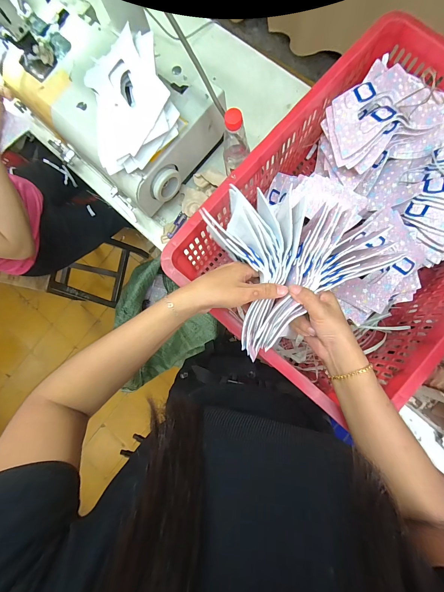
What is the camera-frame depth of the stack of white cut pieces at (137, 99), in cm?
47.7
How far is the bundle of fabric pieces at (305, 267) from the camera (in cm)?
33.3
